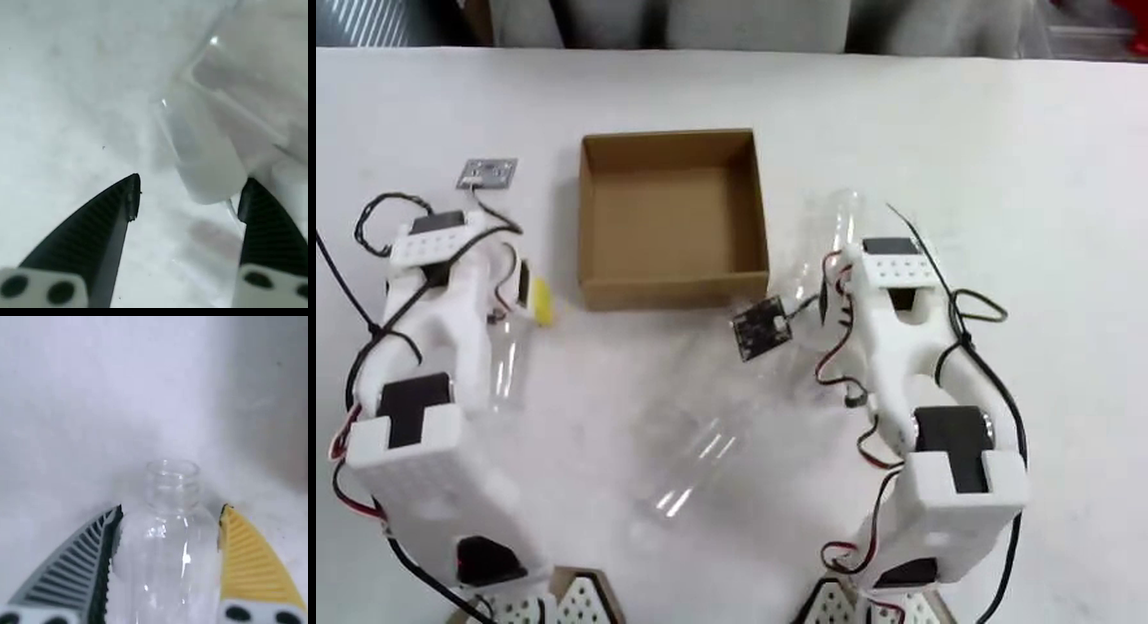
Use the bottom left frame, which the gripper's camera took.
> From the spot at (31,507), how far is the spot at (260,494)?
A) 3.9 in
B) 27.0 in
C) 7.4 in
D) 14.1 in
A
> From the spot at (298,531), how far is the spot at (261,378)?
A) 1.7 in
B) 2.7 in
B
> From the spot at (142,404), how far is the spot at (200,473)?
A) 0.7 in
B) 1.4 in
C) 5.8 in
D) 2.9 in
B
